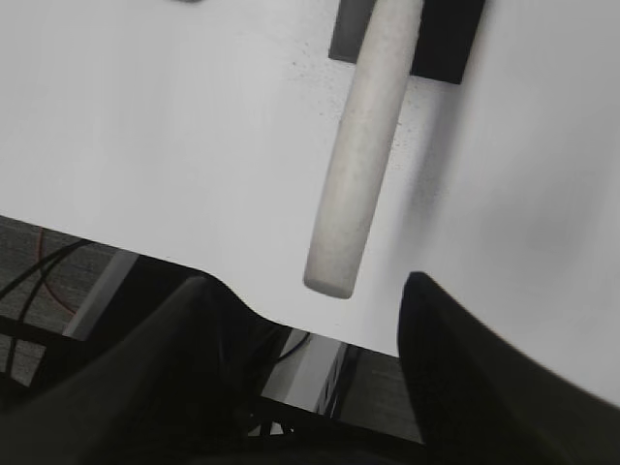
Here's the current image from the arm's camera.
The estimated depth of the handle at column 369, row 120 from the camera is 148mm.
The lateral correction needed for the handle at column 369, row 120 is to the right.
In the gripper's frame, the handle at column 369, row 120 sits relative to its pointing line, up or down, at 39mm up.
